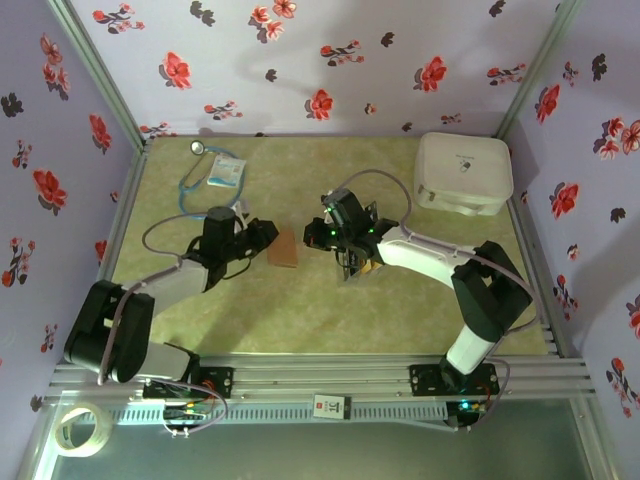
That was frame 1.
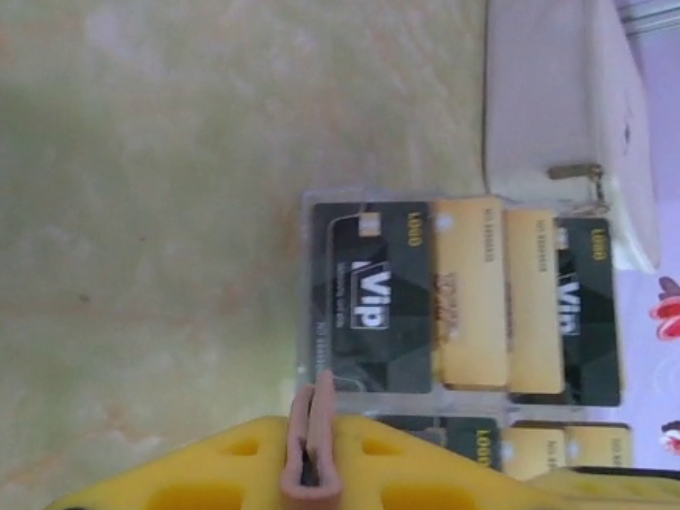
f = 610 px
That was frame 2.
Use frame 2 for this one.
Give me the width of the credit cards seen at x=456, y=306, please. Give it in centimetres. 3.1 centimetres.
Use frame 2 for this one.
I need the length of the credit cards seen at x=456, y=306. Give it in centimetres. 8.7 centimetres.
